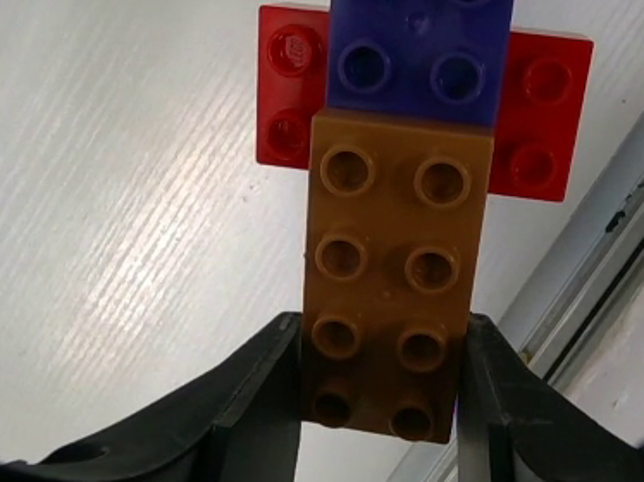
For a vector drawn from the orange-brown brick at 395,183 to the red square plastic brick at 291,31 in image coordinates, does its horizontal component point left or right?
left
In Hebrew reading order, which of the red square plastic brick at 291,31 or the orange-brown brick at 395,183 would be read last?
the red square plastic brick
